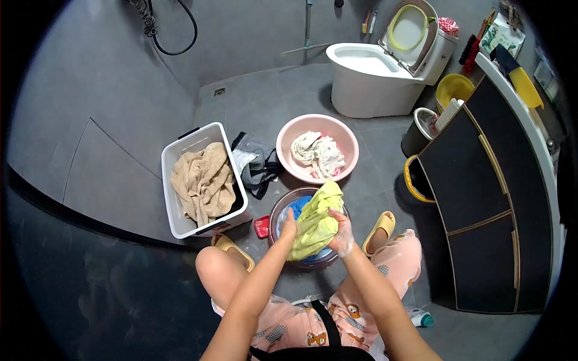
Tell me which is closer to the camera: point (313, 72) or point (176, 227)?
point (176, 227)

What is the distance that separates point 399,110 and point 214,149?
3.913 feet

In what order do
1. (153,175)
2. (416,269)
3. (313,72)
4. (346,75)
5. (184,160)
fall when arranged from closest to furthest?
(416,269) → (153,175) → (184,160) → (346,75) → (313,72)

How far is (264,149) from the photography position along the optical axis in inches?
37.50

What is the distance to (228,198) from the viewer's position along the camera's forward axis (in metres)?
0.754

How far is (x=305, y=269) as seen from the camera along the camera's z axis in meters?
0.781

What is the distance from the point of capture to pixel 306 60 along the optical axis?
4.281ft

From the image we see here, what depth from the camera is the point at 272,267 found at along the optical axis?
0.388m

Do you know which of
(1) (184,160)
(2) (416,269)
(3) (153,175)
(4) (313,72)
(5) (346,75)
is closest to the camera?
(2) (416,269)

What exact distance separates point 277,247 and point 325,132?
0.748 metres

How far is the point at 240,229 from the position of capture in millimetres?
853

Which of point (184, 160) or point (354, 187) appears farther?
point (354, 187)

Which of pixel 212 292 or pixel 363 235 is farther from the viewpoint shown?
pixel 363 235

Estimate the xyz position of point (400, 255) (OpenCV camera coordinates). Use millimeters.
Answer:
(271, 179, 366)

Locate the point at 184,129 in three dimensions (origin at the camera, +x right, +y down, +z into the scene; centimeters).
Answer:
(-65.6, -32.8, 99.9)

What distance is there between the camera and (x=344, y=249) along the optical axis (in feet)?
1.387

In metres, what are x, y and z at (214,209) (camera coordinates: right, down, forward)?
(-0.305, 0.115, 0.712)

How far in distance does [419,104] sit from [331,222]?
1.192 meters

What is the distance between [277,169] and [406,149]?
2.516ft

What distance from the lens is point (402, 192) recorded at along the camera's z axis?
0.891 metres

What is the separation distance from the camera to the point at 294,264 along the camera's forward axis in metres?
0.762

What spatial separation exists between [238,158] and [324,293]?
2.585 ft

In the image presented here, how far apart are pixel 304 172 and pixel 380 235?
0.484 meters
